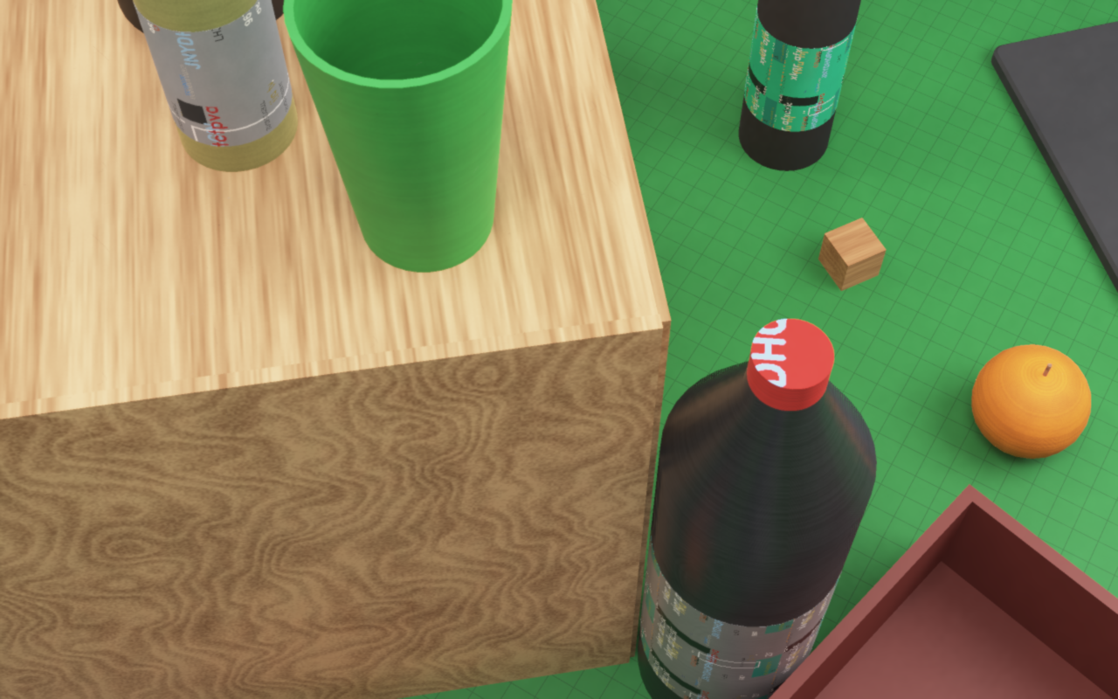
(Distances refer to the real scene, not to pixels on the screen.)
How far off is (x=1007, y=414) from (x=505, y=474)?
35.8cm

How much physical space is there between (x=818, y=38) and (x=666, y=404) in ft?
0.764

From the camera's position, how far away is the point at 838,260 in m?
0.918

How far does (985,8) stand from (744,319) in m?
0.321

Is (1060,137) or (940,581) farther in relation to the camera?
(1060,137)

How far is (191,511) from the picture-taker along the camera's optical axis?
1.906ft

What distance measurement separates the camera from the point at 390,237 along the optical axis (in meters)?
0.516

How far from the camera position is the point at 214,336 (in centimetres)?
52.1

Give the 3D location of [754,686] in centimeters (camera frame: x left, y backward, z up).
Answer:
(-9.4, -72.1, -16.2)

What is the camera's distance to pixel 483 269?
0.535 meters

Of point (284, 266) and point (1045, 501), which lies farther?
point (1045, 501)

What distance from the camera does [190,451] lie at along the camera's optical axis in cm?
54.2

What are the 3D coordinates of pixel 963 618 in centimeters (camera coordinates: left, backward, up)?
(-22.0, -81.5, -14.6)

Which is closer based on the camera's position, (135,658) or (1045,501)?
(135,658)

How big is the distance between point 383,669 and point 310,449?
0.237 metres

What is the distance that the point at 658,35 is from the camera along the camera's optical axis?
41.16 inches

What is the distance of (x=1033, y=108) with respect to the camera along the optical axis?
0.993m
